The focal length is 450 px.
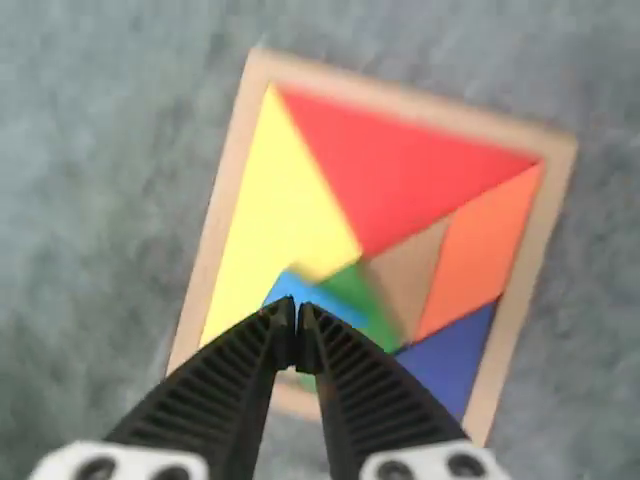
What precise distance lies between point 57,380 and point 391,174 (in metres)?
0.158

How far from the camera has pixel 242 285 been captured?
17.4cm

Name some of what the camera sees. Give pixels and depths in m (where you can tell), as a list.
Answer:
- yellow triangle (270, 215): 0.175 m
- light blue triangle (288, 288)
- red triangle (400, 171): 0.172 m

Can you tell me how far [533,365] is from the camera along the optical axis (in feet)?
0.584

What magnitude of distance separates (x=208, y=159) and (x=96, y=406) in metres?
0.110

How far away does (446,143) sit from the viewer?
172 mm

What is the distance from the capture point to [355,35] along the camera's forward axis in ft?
0.572

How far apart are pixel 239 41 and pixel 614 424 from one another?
0.209m

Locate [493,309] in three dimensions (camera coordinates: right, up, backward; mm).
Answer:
(68, -28, -173)

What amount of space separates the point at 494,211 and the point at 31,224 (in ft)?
0.596

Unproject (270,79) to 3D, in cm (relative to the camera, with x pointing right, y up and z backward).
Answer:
(-1.7, 5.9, -17.3)

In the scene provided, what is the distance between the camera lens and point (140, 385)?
184 mm

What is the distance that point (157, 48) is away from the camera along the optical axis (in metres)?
0.177

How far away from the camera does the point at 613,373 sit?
0.177 meters

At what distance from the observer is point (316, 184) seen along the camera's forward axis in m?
0.174
